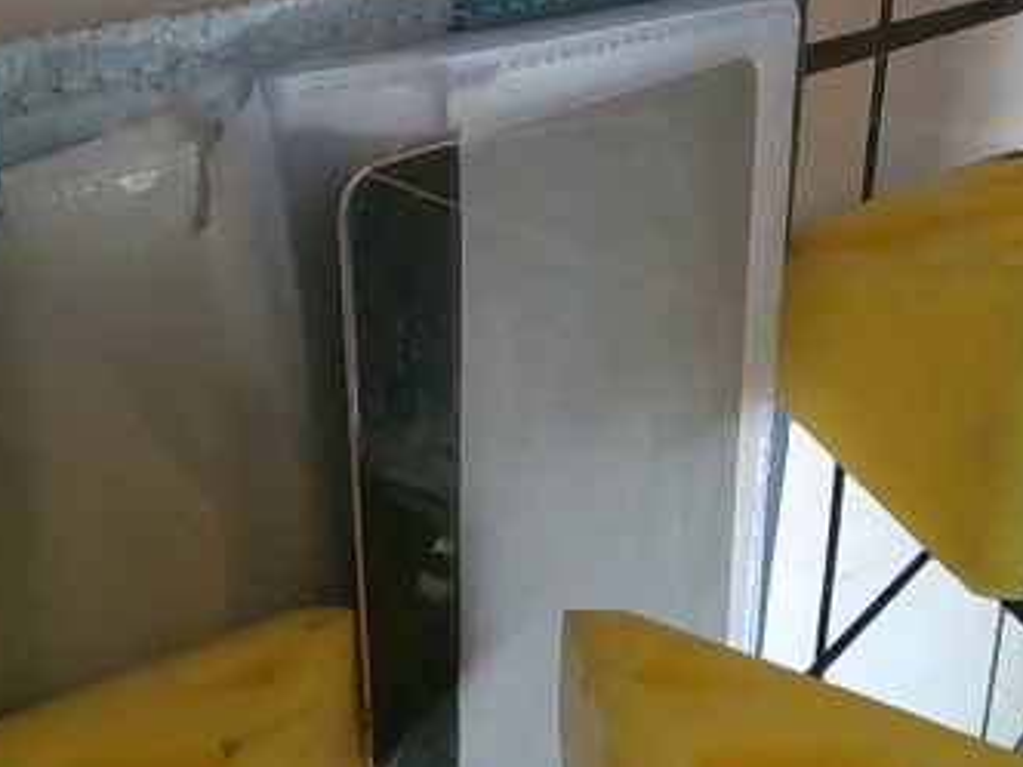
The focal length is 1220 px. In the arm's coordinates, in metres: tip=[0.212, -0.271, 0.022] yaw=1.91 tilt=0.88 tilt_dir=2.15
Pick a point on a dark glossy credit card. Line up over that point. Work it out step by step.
Dark glossy credit card: at (525, 401)
Spot straight below the gripper: (433, 653)
Gap right in the picture ≈ 0.011 m
Gap up in the picture ≈ 0.017 m
Picture right, in the arm's axes = (cos(yaw), sin(yaw)) = (cos(1.91), sin(1.91)) = (-0.333, 0.943)
Picture up, in the arm's axes = (-sin(yaw), cos(yaw)) = (-0.943, -0.333)
Move = gap right · picture right + gap up · picture up = 0.011 · (-0.333, 0.943) + 0.017 · (-0.943, -0.333) = (-0.020, 0.005) m
New position = tip + move = (0.212, -0.271) + (-0.020, 0.005) = (0.192, -0.266) m
Length of the move = √((-0.020)² + 0.005²) = 0.021 m
Lined up to begin with (within 0.02 m)? 0.021 ≥ 0.02, so no
